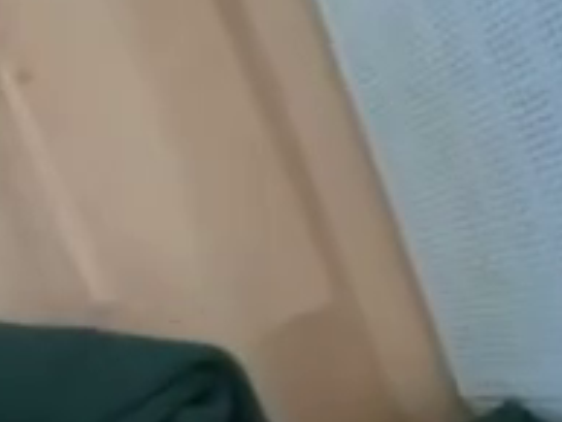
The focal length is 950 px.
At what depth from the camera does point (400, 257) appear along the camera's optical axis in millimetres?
390

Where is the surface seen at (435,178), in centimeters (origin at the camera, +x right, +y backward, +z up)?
(5.3, -37.1, 1.0)

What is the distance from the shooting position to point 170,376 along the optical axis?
0.275 m

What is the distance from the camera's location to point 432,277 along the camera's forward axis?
0.385 meters

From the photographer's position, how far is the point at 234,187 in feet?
1.189

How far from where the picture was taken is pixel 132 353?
0.277 m

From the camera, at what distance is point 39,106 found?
333 millimetres

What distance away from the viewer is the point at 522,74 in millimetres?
327

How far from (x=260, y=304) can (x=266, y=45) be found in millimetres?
103

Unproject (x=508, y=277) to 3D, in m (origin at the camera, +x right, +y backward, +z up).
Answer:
(0.074, -0.352, -0.024)

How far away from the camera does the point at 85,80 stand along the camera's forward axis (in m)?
0.346

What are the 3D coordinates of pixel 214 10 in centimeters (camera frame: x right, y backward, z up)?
(-2.8, -38.2, 7.7)

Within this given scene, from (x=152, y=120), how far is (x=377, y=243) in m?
0.099

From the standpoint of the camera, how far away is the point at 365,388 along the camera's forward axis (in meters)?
0.365
